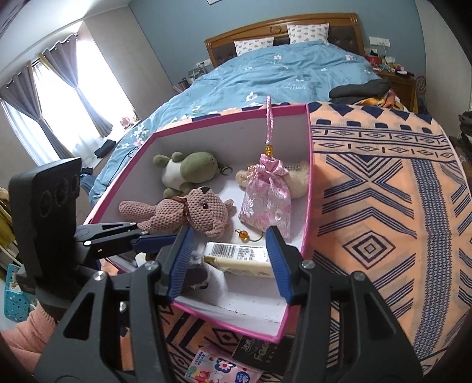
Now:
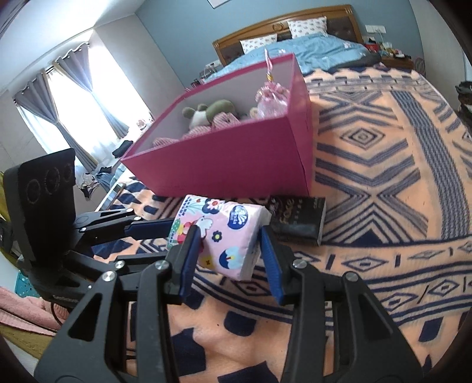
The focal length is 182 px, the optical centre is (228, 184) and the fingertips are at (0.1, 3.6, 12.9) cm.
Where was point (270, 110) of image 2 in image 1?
[262, 199]
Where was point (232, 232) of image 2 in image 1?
out of view
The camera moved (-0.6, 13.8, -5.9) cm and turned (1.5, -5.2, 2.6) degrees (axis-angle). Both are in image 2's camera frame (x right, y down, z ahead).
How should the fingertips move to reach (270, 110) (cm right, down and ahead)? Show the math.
Same point in image 1: (262, 199)
Lens distortion: too large to triangulate
Depth by eye ≈ 26.3 cm
Right of the camera ≈ 6.5 cm
Down from the camera ≈ -11.7 cm
From the fingertips = (right, down, depth) - fingertips = (6.5, -11.7, 26.3) - (0.1, 3.6, 12.9) = (6.4, -15.3, 13.4) cm
Would closing now pinch that exact spot? no
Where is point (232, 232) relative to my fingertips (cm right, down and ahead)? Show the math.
Same point in image 1: out of view, so can't triangulate
Depth by eye ≈ 11.3 cm
Right of the camera = (x - centre x) * depth / focal length = (232 - 228) * 11.3 / 182 = 0.2 cm
Down from the camera = (y - centre y) * depth / focal length = (232 - 184) * 11.3 / 182 = 3.0 cm
From the fingertips = (right, down, depth) - fingertips = (0.2, 3.0, 11.3) - (0.1, 3.6, 12.9) = (0.1, -0.6, -1.6) cm
Would closing now pinch that exact spot? maybe
